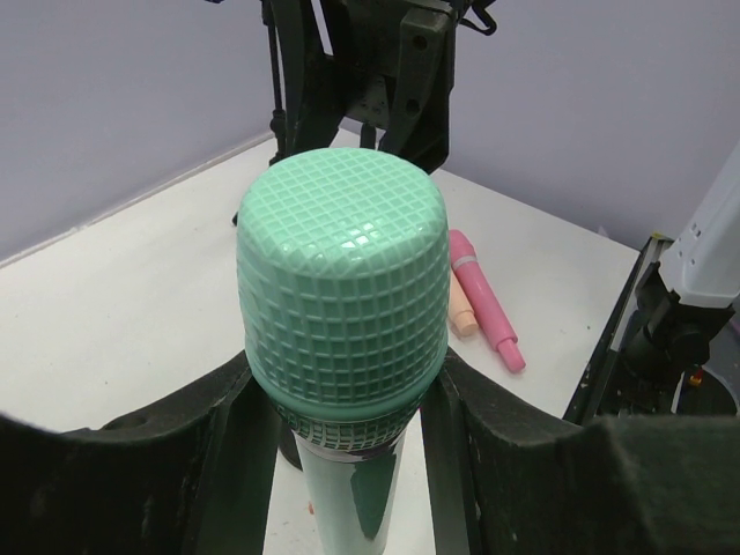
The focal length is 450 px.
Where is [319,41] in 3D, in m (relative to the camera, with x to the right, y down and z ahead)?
(-0.031, -0.140, 0.259)

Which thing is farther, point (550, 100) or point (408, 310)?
point (550, 100)

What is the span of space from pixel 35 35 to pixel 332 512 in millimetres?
687

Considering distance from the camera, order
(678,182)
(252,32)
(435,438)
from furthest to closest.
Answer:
(252,32)
(678,182)
(435,438)

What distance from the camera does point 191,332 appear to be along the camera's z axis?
559 millimetres

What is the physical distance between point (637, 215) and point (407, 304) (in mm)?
814

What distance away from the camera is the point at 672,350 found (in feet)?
1.539

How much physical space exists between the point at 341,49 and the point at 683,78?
23.11 inches

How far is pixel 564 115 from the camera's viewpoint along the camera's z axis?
73.4 cm

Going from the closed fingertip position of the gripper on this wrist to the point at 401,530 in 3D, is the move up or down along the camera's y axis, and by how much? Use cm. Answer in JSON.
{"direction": "down", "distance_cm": 20.9}

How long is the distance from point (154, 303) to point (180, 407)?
56.3cm

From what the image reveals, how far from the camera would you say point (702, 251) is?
411 millimetres

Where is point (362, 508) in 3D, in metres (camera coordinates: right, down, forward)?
(-0.003, 0.069, 0.137)

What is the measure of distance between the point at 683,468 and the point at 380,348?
54mm

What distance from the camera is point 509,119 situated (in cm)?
79.1

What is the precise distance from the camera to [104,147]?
68.1 cm

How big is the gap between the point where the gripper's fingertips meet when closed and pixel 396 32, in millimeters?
175

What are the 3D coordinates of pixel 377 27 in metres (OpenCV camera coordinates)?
(0.002, -0.137, 0.241)

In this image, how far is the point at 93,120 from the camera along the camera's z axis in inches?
25.58

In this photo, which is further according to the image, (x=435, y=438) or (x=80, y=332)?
(x=80, y=332)

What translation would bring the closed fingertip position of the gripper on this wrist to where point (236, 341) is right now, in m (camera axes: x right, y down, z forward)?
(-0.161, 0.053, 0.405)

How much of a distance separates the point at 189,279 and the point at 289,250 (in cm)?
60.2

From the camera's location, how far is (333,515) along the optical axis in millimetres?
141

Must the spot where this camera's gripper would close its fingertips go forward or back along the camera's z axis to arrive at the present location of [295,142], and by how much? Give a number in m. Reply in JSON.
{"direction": "forward", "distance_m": 0.131}

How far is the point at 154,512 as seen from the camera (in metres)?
0.059

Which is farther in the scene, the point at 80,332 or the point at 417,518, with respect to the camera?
the point at 80,332

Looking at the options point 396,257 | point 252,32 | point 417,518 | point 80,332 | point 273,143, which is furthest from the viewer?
point 273,143
